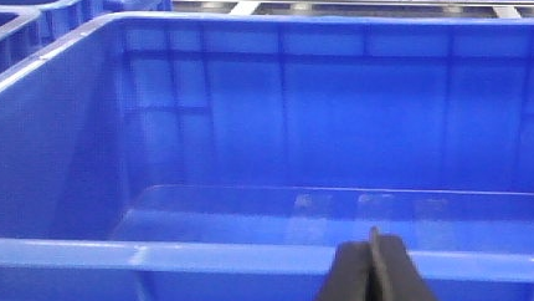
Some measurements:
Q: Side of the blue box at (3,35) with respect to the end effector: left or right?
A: left
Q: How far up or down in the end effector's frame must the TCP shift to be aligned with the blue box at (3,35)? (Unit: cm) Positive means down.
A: 3.1
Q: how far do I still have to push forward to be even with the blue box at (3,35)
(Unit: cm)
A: 34.1
